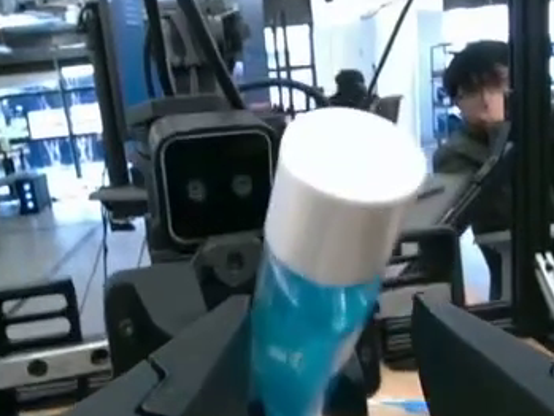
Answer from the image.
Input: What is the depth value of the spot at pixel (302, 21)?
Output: 513.7 cm
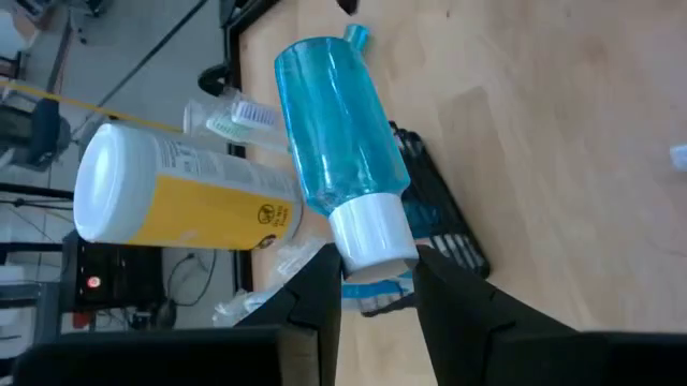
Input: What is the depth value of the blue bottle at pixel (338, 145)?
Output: 10.5 cm
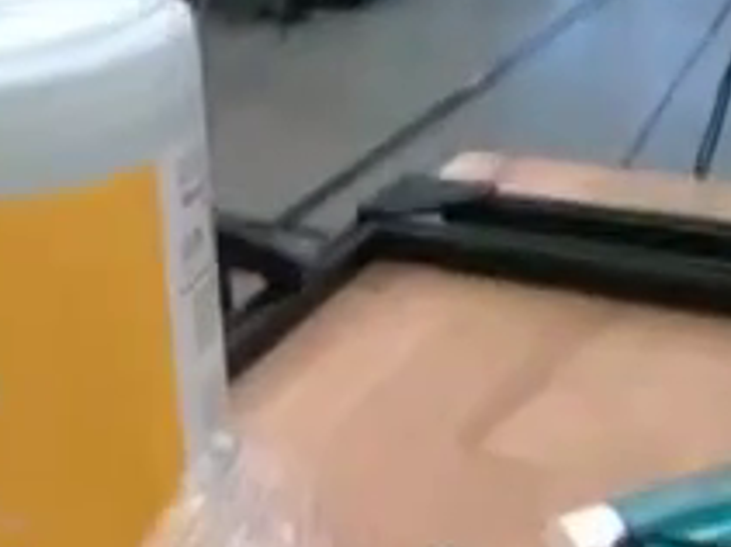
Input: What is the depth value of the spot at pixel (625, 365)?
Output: 53.8 cm
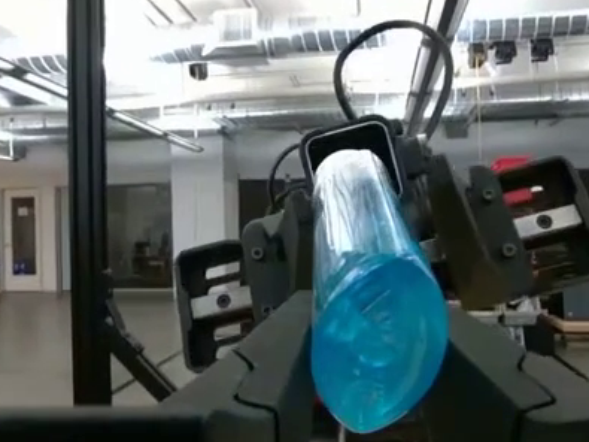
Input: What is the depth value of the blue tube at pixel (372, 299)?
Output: 7.4 cm
